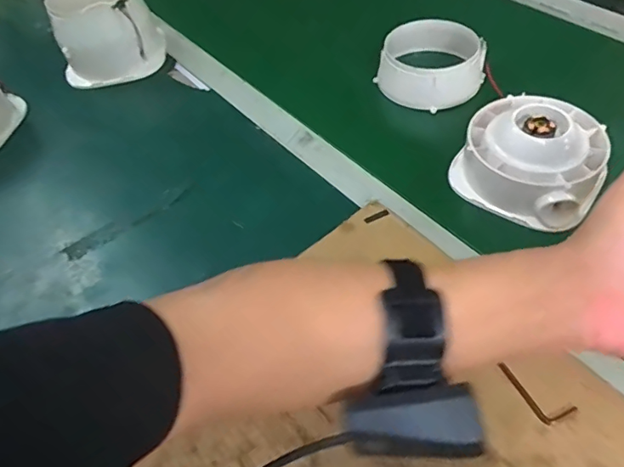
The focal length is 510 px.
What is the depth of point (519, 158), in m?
0.47
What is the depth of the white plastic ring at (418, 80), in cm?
62.6
